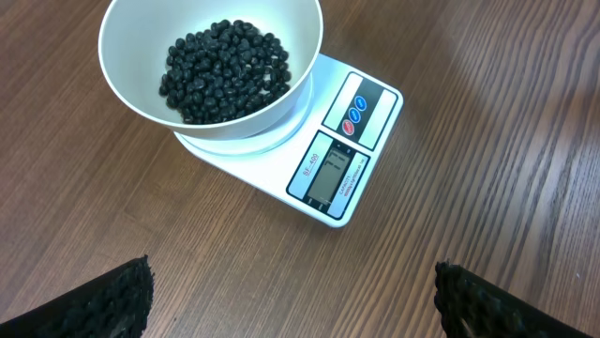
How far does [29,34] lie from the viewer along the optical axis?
35.4cm

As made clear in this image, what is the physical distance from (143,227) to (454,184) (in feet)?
0.979

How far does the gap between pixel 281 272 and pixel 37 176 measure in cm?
26.3

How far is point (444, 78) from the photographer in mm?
328

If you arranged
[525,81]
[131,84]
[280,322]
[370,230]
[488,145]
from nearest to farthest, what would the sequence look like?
1. [131,84]
2. [280,322]
3. [370,230]
4. [488,145]
5. [525,81]

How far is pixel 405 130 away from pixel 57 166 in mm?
354

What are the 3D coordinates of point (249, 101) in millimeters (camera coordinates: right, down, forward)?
(-44, -59, 264)

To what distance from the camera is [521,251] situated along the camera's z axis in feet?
0.899

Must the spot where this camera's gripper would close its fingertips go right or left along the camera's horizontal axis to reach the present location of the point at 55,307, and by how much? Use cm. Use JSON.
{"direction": "left", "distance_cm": 5.0}

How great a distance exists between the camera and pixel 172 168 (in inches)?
11.86

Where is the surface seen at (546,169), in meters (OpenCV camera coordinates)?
(0.242, 0.000, 0.297)

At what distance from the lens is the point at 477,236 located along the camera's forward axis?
27.8 centimetres

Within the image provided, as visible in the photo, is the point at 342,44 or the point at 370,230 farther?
the point at 342,44

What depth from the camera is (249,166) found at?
27.6 cm

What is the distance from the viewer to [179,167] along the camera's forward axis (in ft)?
0.989

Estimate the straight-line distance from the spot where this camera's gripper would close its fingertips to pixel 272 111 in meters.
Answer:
0.140

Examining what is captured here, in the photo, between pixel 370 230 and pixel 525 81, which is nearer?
pixel 370 230

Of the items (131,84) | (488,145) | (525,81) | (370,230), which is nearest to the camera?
(131,84)

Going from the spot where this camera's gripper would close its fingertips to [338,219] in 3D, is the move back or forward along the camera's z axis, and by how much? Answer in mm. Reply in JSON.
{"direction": "forward", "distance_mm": 172}

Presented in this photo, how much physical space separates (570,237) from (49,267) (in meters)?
0.478

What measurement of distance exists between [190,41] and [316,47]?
0.137 meters

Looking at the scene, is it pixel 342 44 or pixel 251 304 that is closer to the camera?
pixel 251 304

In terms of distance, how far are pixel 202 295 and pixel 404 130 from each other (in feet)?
0.811

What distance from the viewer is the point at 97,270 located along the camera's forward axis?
0.895 ft

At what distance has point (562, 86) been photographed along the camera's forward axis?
0.324 m

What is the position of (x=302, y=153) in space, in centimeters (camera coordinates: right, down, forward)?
(0.2, -1.5, 27.9)

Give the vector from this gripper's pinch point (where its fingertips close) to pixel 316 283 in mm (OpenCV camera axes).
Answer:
(15, 66, 172)
